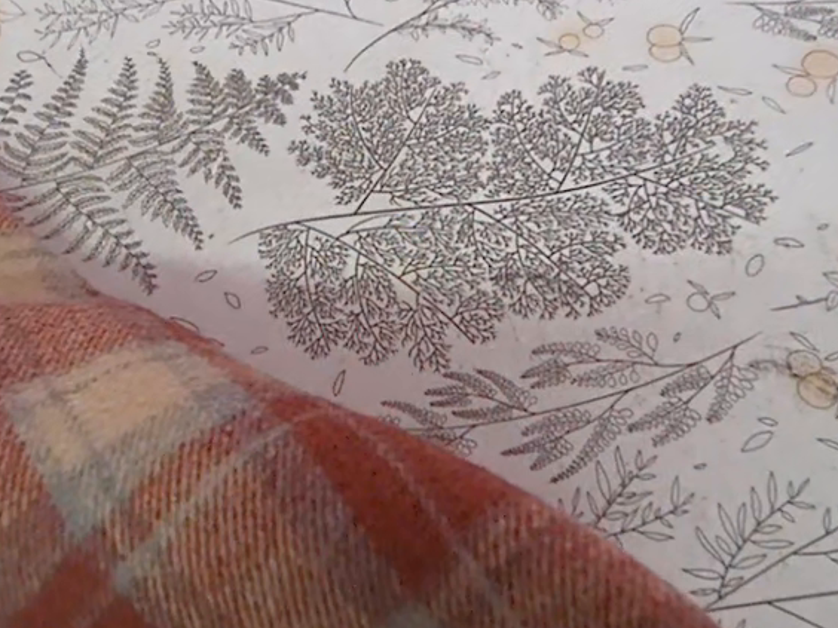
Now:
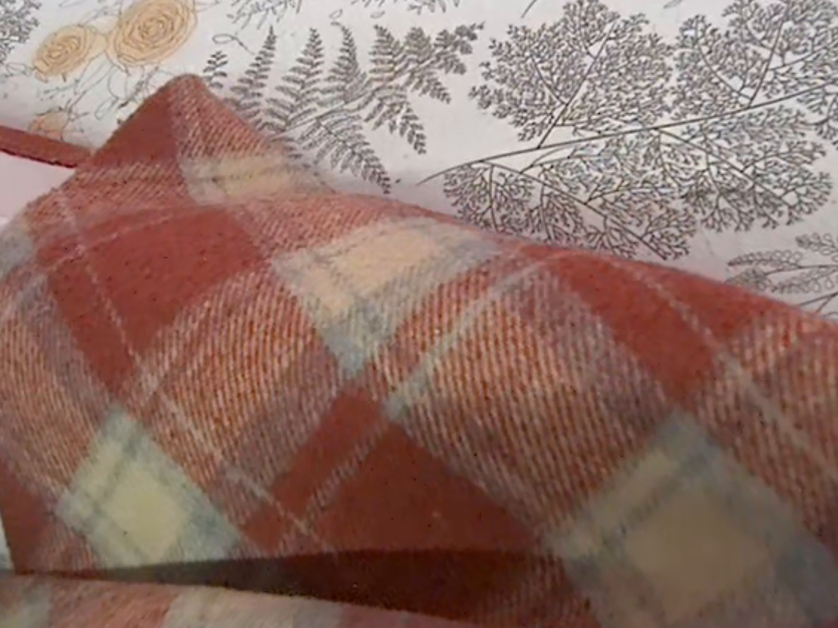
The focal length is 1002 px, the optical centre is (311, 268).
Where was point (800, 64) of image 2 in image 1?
[606, 152]
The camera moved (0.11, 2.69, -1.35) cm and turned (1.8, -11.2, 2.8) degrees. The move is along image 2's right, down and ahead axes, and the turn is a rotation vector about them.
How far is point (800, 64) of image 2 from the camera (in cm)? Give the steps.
Same point in image 1: (606, 152)
Lens distortion: small, but non-square pixels can throw off triangulation
Depth ≈ 29.9 cm
